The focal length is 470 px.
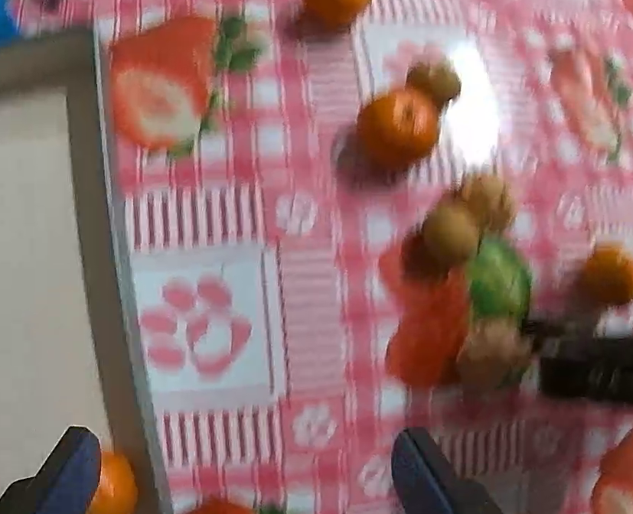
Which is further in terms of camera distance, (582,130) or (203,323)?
(582,130)

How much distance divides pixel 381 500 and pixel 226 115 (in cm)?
19.7

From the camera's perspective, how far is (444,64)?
0.710 ft

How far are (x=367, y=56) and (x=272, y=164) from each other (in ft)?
0.265

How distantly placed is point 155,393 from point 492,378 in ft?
0.493

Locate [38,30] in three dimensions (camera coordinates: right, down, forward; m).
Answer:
(-0.146, -0.132, 0.206)

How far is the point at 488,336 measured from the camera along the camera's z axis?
0.201m

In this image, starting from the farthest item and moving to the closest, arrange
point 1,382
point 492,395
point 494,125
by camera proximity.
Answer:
1. point 494,125
2. point 492,395
3. point 1,382

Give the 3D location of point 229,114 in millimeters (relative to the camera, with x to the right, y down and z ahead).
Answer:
(-40, -69, 215)

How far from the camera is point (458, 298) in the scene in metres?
0.220

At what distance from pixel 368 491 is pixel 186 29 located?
0.246 meters

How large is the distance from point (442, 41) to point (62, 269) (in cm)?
23.1

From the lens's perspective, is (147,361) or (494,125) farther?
(494,125)

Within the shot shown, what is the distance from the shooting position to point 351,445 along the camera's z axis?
7.93 inches

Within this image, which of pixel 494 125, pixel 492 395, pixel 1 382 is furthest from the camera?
pixel 494 125

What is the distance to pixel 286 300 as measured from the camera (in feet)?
0.676

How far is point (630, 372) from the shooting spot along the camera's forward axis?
13.1 cm

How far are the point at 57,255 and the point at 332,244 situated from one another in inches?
4.93

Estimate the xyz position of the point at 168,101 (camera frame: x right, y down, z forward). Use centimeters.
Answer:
(-6.9, -7.7, 21.1)

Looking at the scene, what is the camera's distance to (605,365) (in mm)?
141

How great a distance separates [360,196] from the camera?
21.9 centimetres

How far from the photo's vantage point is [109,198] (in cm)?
18.4

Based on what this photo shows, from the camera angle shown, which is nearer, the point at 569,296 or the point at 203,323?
the point at 203,323
